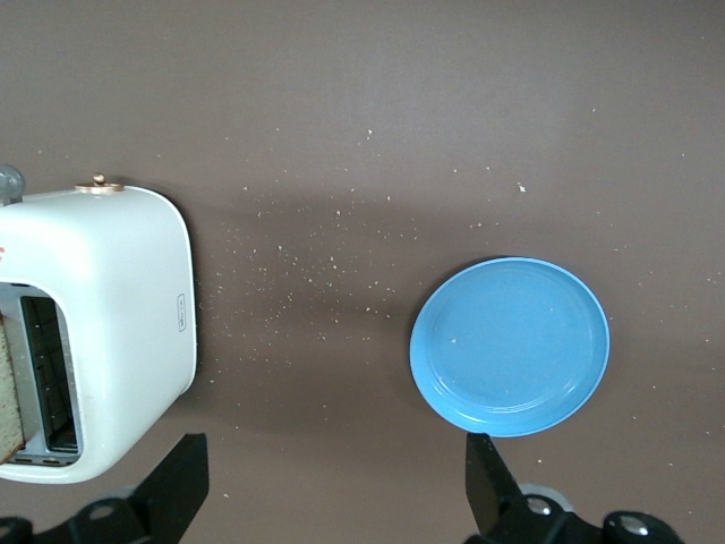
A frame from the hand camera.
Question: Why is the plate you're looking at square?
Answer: The plate isn't square; it's round.

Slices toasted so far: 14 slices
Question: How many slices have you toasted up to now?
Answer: 14 slices

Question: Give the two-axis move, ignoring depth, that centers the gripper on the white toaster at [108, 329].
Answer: Shift it 178 mm to the left and 11 mm up.

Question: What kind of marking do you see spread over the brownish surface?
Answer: It is dotted with many small, pale specks that look like crumbs.

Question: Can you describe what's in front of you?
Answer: I see a white toaster on the left with a slice of bread partly in view, and a blue plate on the right. My two dark gripper fingers reach in from the bottom edge.

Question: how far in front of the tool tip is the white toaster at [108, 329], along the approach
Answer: 154 mm from the fingertips.

